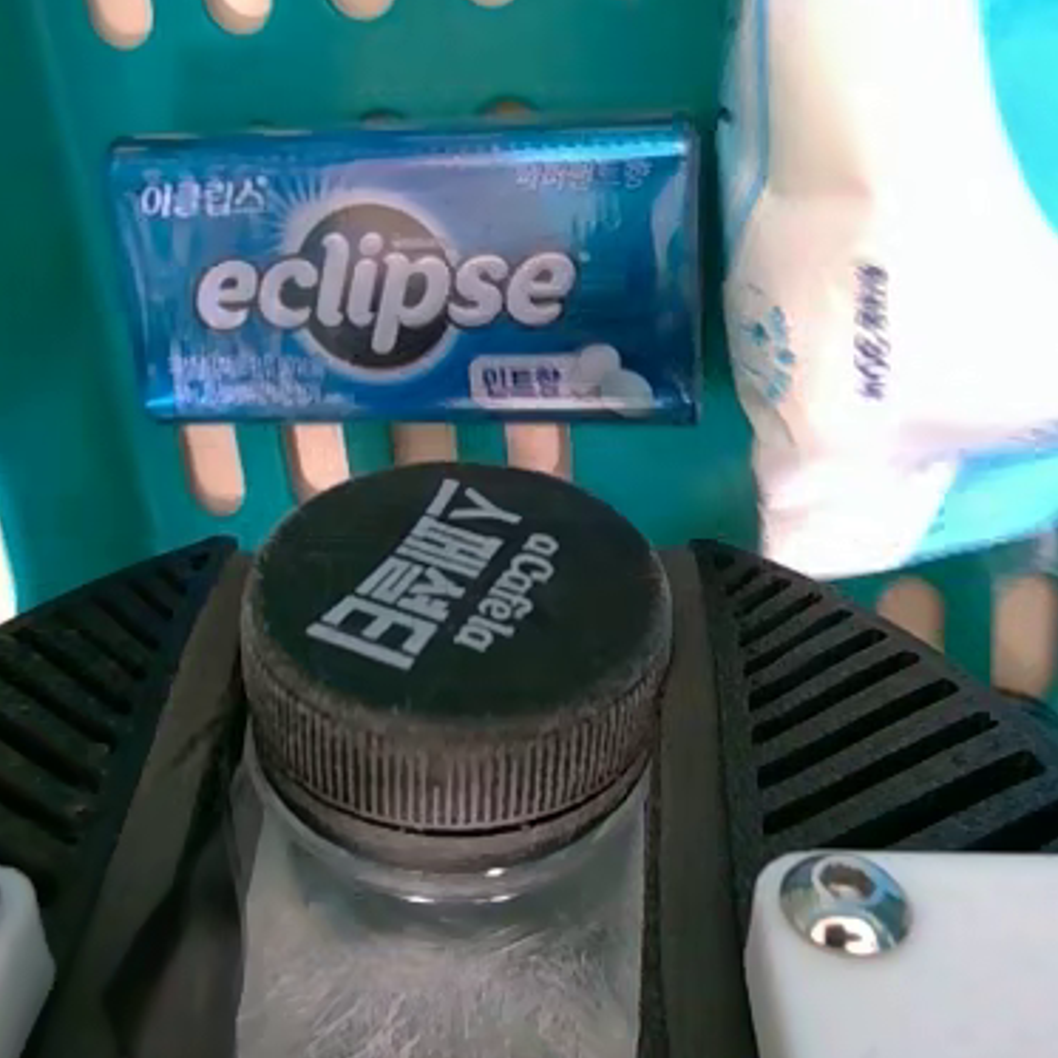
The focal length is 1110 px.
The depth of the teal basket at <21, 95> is 15.4 cm.
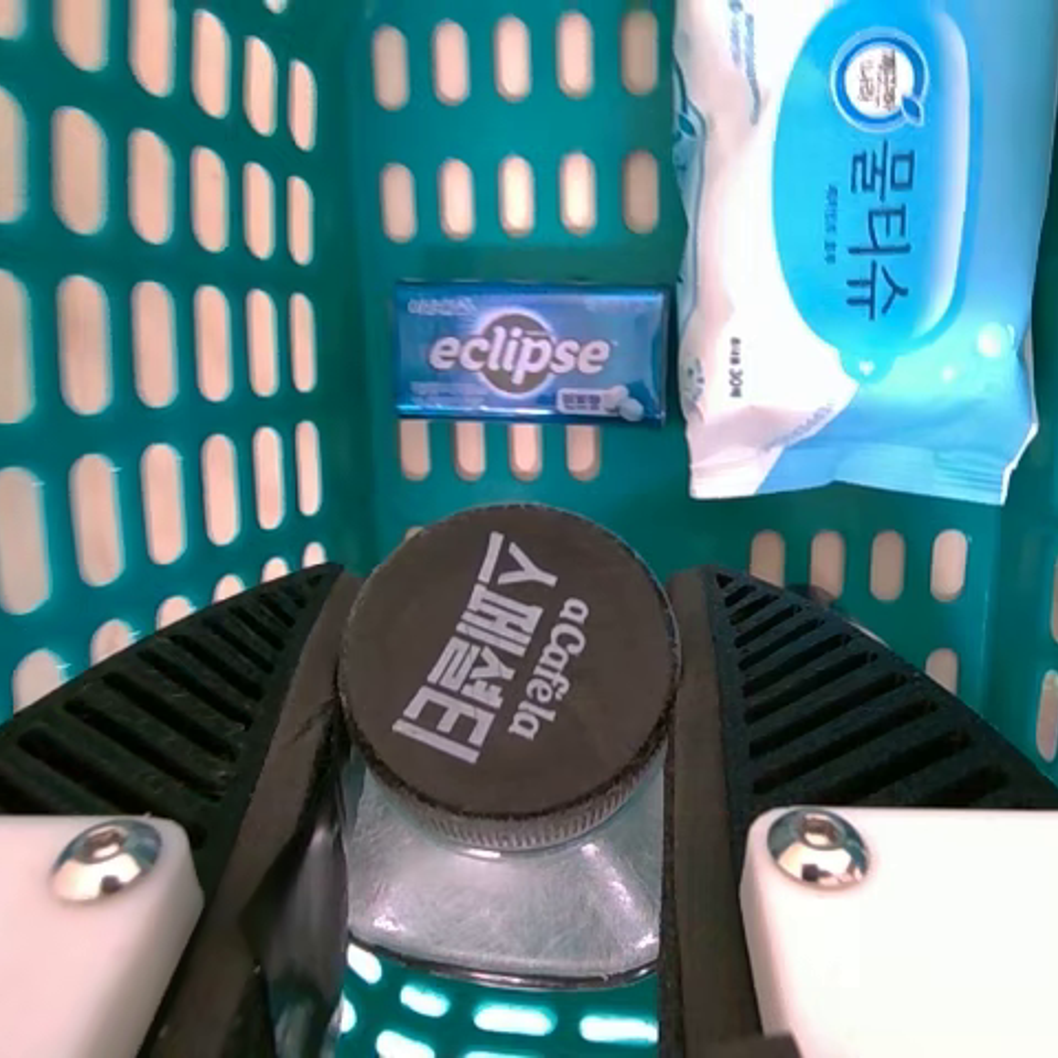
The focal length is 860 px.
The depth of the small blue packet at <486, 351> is 23.7 cm.
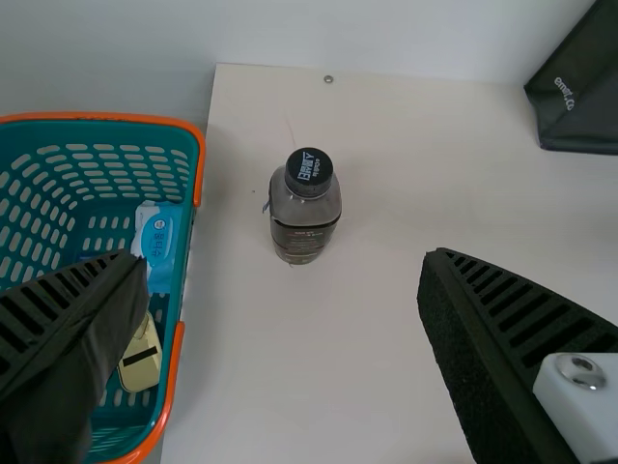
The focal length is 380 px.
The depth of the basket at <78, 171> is 53.0 cm.
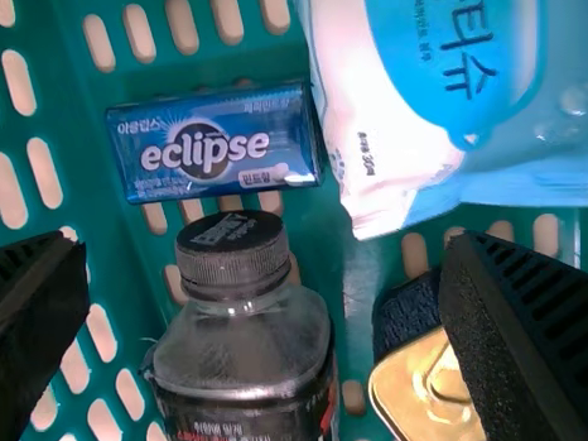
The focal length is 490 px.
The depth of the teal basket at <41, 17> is 18.1 cm.
